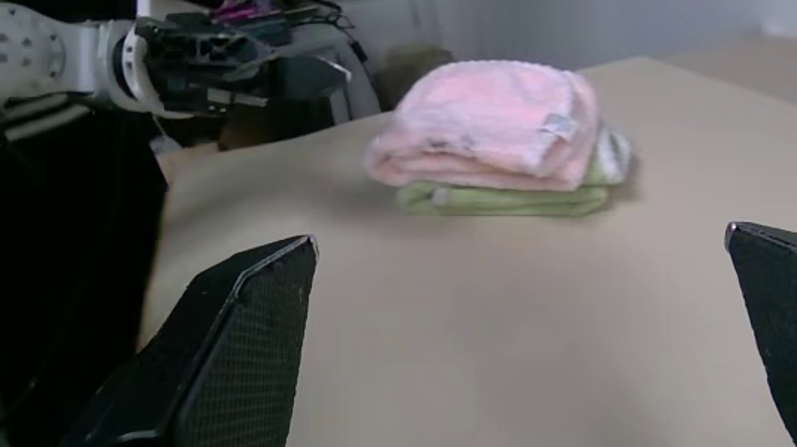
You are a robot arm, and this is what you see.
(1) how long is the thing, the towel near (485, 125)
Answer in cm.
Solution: 15.9 centimeters
